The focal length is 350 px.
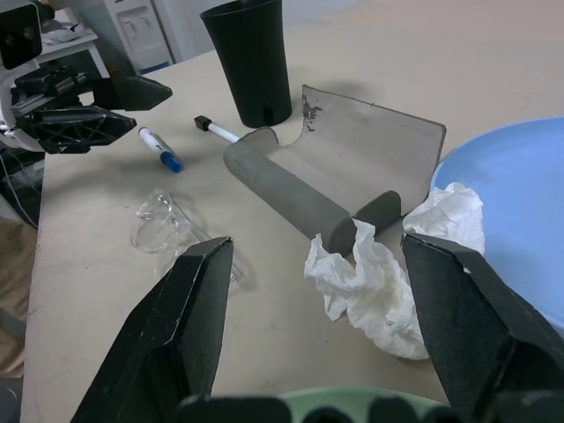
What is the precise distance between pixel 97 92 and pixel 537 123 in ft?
1.106

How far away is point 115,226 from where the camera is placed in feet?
0.929

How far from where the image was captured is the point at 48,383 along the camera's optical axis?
0.183 m

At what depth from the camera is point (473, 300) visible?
0.066m

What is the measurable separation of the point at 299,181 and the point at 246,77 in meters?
0.165

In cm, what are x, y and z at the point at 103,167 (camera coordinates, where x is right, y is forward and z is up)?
(-19.1, 37.9, 5.0)

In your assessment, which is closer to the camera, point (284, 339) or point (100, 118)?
point (284, 339)

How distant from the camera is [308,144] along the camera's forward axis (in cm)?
31.6

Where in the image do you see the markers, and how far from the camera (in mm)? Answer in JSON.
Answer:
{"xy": [159, 148], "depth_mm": 363}

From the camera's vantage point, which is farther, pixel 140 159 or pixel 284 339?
pixel 140 159

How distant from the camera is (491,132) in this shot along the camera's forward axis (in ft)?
0.712

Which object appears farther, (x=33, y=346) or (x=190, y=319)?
(x=33, y=346)

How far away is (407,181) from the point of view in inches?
9.46

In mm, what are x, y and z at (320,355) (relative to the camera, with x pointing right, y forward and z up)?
(20, 162, -67)

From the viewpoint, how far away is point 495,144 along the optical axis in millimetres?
221

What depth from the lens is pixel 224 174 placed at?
30.9 centimetres

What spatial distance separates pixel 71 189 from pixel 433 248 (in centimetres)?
37.0

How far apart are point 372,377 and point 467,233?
7.3cm
